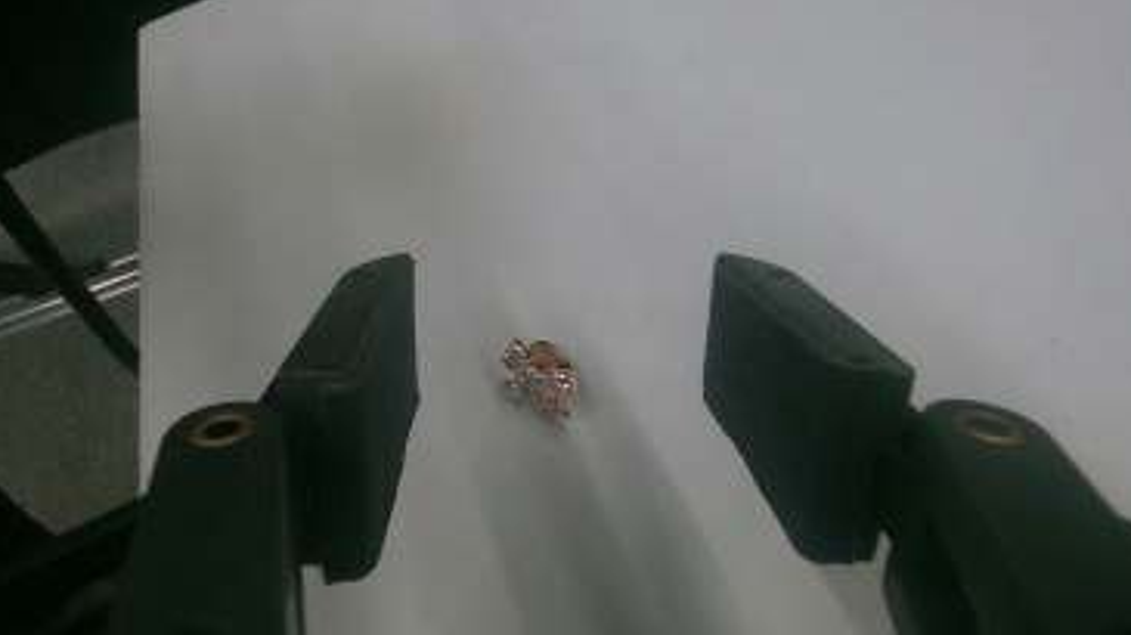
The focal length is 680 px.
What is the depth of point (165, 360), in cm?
15.8
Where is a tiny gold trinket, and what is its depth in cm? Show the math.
Position in the image: (540, 373)
Edges: (501, 357), (574, 393)
Span in pixels = sqrt((574 - 501)^2 + (393 - 357)^2) = 81 px
True span: about 1.7 cm
Depth = focal length * true span / span in pixels = 680 * 1.7 / 81 = 14.3 cm
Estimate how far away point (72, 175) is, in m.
1.340
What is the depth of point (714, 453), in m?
0.124
